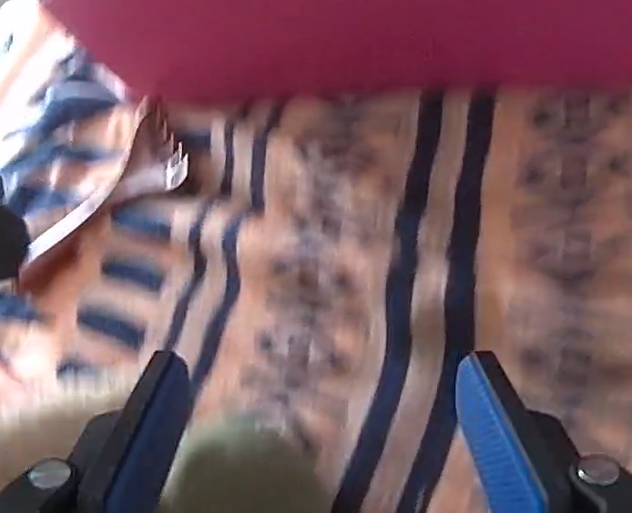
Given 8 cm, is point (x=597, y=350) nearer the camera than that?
no
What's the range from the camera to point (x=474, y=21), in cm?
About 18.8 cm from the camera.
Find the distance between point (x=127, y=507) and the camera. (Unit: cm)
That's 7.9 cm.
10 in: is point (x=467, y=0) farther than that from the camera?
no
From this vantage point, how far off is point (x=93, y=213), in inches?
Depth: 11.8 in.
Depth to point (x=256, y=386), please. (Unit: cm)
The camera is 21.7 cm from point (x=256, y=386).
